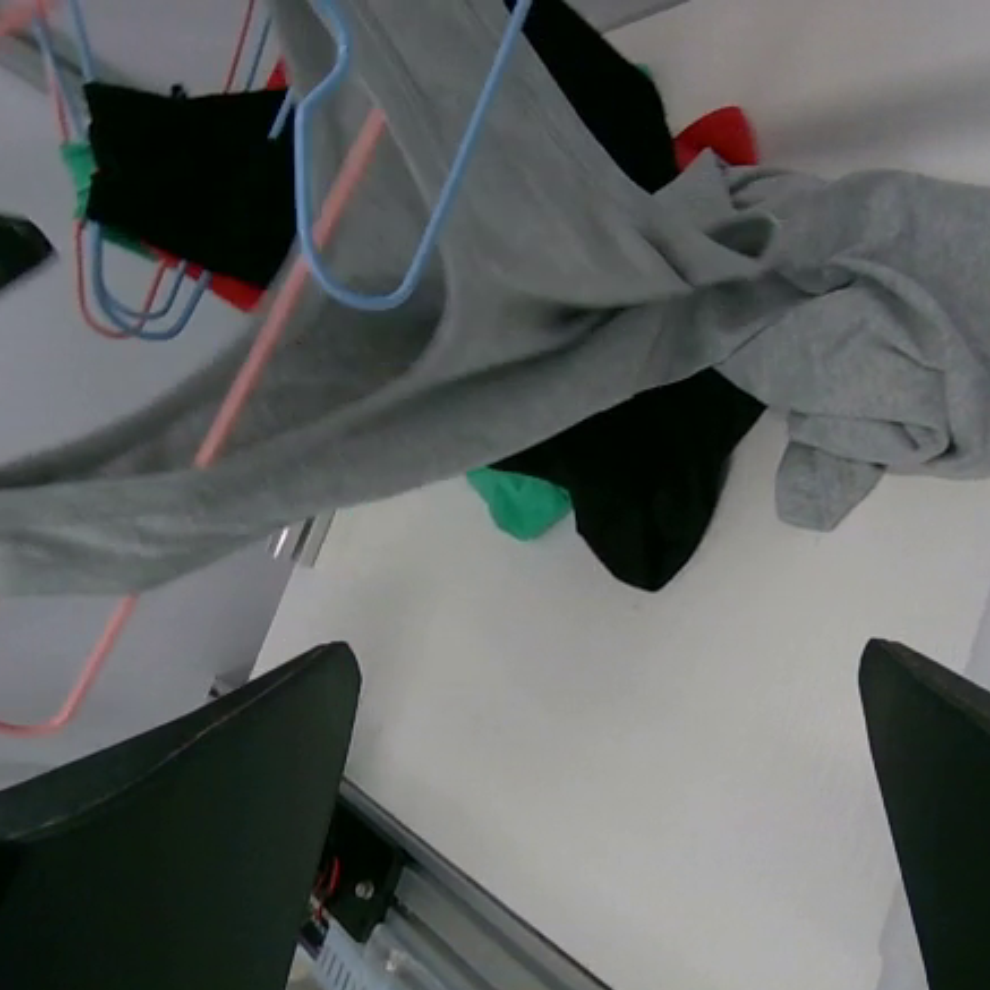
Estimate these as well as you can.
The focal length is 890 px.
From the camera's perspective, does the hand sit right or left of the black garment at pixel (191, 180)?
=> right
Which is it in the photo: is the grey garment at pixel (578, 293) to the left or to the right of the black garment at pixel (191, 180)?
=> right
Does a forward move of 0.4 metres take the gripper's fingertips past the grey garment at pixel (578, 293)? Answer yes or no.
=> yes
